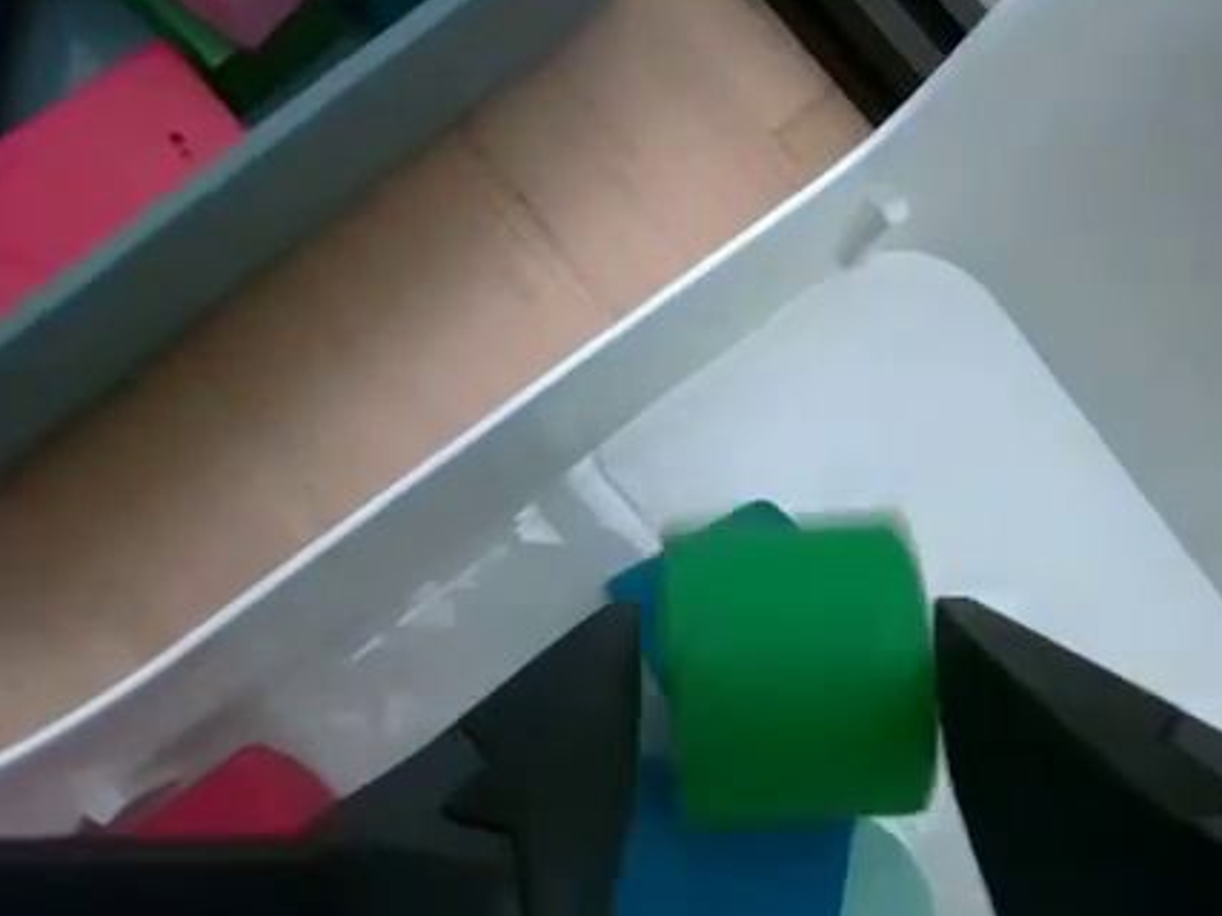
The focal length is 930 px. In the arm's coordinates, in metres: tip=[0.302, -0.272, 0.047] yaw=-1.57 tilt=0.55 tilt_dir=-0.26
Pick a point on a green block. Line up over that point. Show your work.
Green block: at (797, 651)
Going straight down, the gripper lands at: (780, 640)
Offset right in the picture ≈ -0.002 m
Offset up in the picture ≈ -0.002 m
Picture right, in the arm's axes = (cos(yaw), sin(yaw)) = (cos(-1.57), sin(-1.57)) = (0.001, -1.000)
Picture up, in the arm's axes = (-sin(yaw), cos(yaw)) = (1.000, 0.001)
Move = offset right * picture right + offset up * picture up = -0.002 * (0.001, -1.000) + (-0.002) * (1.000, 0.001) = (-0.002, 0.002) m
Goal = tip + move = (0.302, -0.272) + (-0.002, 0.002) = (0.300, -0.270) m
Length of the move = sqrt((-0.002)^2 + 0.002^2) = 0.003 m
Lined up before the move (within 0.02 m)? 0.003 < 0.02, so yes
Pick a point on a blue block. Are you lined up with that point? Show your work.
Blue block: at (728, 894)
Going straight down, the gripper lands at: (780, 640)
Offset right in the picture ≈ -0.004 m
Offset up in the picture ≈ -0.032 m
Picture right, in the arm's axes = (cos(yaw), sin(yaw)) = (cos(-1.57), sin(-1.57)) = (0.001, -1.000)
Picture up, in the arm's axes = (-sin(yaw), cos(yaw)) = (1.000, 0.001)
Move = offset right * picture right + offset up * picture up = -0.004 * (0.001, -1.000) + (-0.032) * (1.000, 0.001) = (-0.032, 0.004) m
Goal = tip + move = (0.302, -0.272) + (-0.032, 0.004) = (0.270, -0.268) m
Length of the move = sqrt((-0.032)^2 + 0.004^2) = 0.032 m
Lined up (within 0.02 m)? 0.032 >= 0.02, so no
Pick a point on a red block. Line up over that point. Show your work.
Red block: at (35, 201)
Going straight down, the gripper lands at: (780, 640)
Offset right in the picture ≈ -0.101 m
Offset up in the picture ≈ 0.060 m
Picture right, in the arm's axes = (cos(yaw), sin(yaw)) = (cos(-1.57), sin(-1.57)) = (0.001, -1.000)
Picture up, in the arm's axes = (-sin(yaw), cos(yaw)) = (1.000, 0.001)
Move = offset right * picture right + offset up * picture up = -0.101 * (0.001, -1.000) + 0.060 * (1.000, 0.001) = (0.060, 0.101) m
Goal = tip + move = (0.302, -0.272) + (0.060, 0.101) = (0.362, -0.171) m
Length of the move = sqrt(0.060^2 + 0.101^2) = 0.117 m
Lined up before the move (within 0.02 m)? 0.117 >= 0.02, so no
